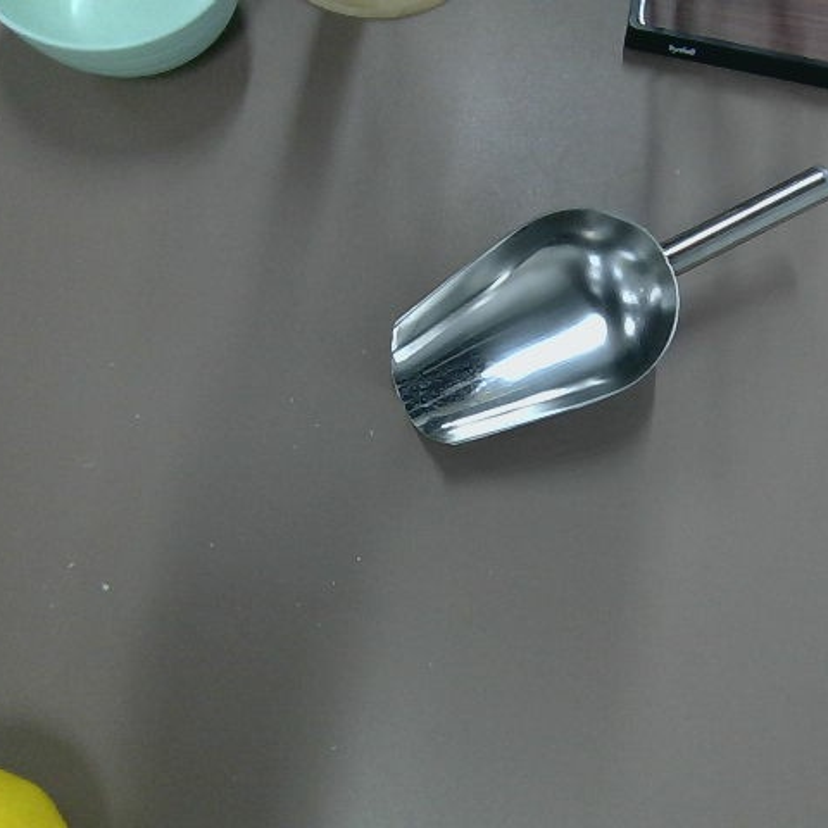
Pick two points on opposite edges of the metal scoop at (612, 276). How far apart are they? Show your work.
True size ≈ 8.6 cm
Edge pixels: (589, 211), (646, 372)
Apparent size = √((646 − 589)² + (372 − 211)²) = 171 px
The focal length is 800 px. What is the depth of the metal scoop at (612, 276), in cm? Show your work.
Distance = focal length × true size ÷ apparent size = 800 × 8.6 ÷ 171 = 40.2 cm
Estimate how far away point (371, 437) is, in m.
0.402
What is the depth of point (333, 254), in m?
0.421
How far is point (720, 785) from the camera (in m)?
0.381
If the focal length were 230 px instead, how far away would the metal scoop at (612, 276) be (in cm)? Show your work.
Distance = focal length × true size ÷ apparent size = 230 × 8.6 ÷ 171 = 11.6 cm
